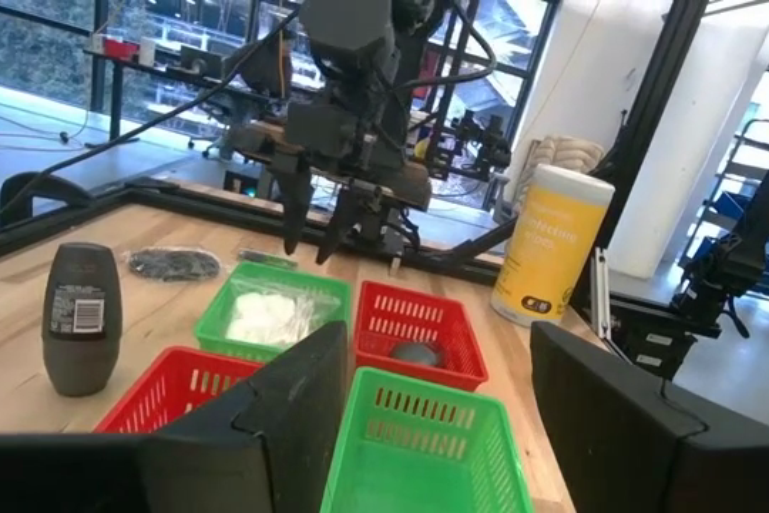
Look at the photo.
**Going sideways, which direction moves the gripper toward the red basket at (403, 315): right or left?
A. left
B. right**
A

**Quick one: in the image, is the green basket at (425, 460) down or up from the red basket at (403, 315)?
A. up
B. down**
B

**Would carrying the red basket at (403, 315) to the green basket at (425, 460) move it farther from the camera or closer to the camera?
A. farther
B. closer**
B

